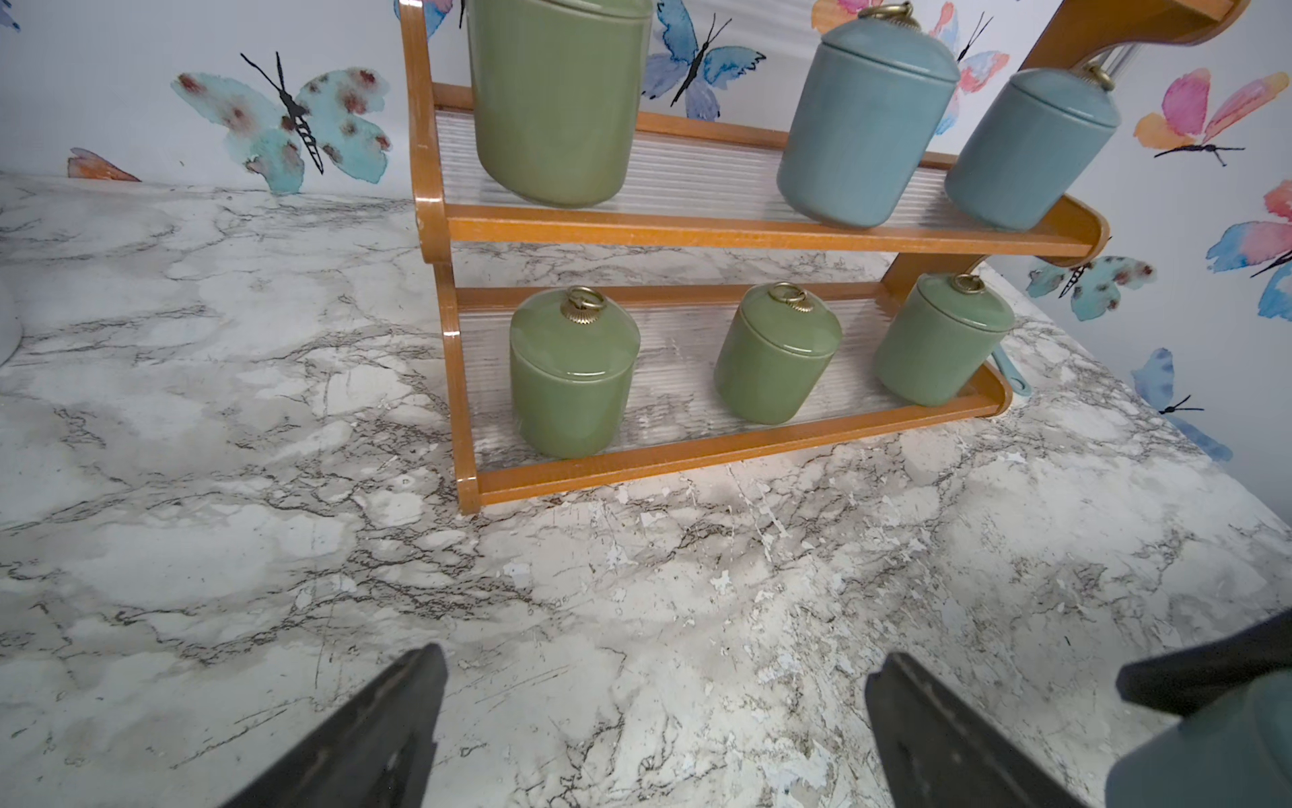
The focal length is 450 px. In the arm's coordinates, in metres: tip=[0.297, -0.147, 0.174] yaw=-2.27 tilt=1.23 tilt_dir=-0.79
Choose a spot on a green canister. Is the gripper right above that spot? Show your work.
Green canister: pixel (782, 334)
Going straight down, the gripper lands at: (573, 777)
Gap right in the image ≈ 0.103 m
Gap up in the image ≈ 0.210 m
Image right, in the arm's axes = (cos(yaw), sin(yaw)) = (cos(-2.27), sin(-2.27)) = (-0.644, -0.765)
Image up, in the arm's axes = (-sin(yaw), cos(yaw)) = (0.765, -0.644)
Move = gap right × image right + gap up × image up = 0.103 × (-0.644, -0.765) + 0.210 × (0.765, -0.644) = (0.094, -0.214) m
Target = tip + move = (0.297, -0.147) + (0.094, -0.214) = (0.391, -0.361) m
Length of the move = √(0.094² + (-0.214)²) = 0.234 m
Lined up (within 0.02 m)? 0.234 ≥ 0.02, so no
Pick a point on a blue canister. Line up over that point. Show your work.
Blue canister: pixel (1052, 119)
Going straight down, the gripper lands at: (573, 777)
Gap right in the image ≈ 0.251 m
Gap up in the image ≈ 0.300 m
Image right, in the arm's axes = (cos(yaw), sin(yaw)) = (cos(-2.27), sin(-2.27)) = (-0.644, -0.765)
Image up, in the arm's axes = (-sin(yaw), cos(yaw)) = (0.765, -0.644)
Move = gap right × image right + gap up × image up = 0.251 × (-0.644, -0.765) + 0.300 × (0.765, -0.644) = (0.068, -0.385) m
Target = tip + move = (0.297, -0.147) + (0.068, -0.385) = (0.365, -0.532) m
Length of the move = √(0.068² + (-0.385)²) = 0.391 m
Lined up already (within 0.02 m)? 0.391 ≥ 0.02, so no
